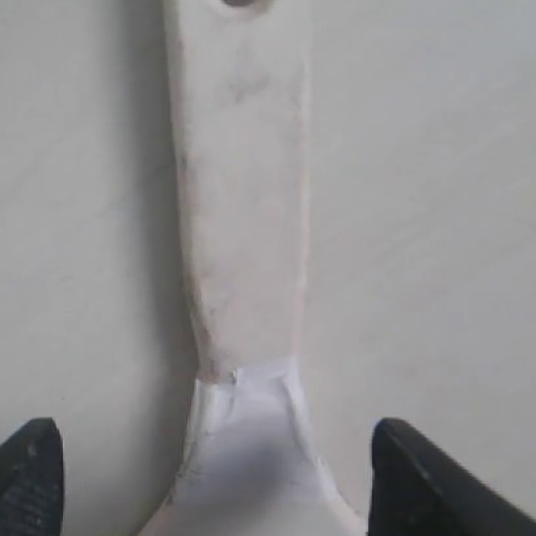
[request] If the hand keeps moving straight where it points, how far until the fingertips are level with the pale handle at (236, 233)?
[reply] 22 millimeters ahead.
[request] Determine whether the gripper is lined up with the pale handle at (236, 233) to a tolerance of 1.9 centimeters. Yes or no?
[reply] No
